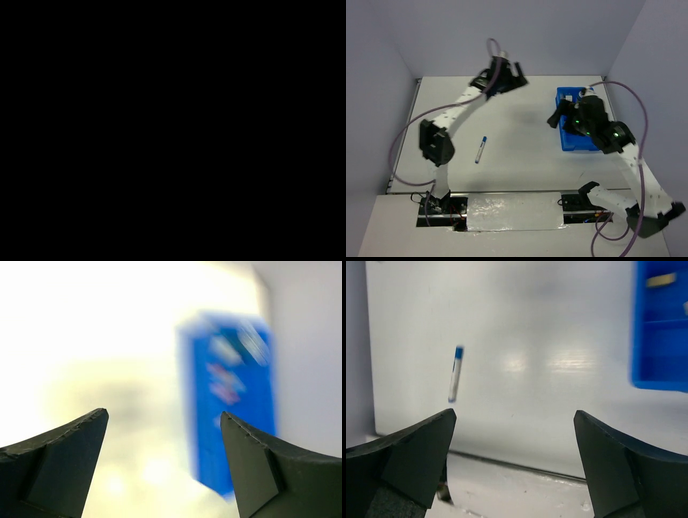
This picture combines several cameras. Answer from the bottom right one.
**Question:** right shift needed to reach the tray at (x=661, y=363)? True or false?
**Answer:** true

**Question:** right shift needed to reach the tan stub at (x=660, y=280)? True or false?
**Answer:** true

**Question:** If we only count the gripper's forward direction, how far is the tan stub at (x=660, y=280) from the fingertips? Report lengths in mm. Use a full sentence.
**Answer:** The tan stub at (x=660, y=280) lies ahead of the gripper tips, along the gripper axis, by 242 millimeters.

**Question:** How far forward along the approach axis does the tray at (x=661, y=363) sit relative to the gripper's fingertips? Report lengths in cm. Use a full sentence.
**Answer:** The remaining forward travel before the fingers are even with the tray at (x=661, y=363) is 16.4 centimeters.

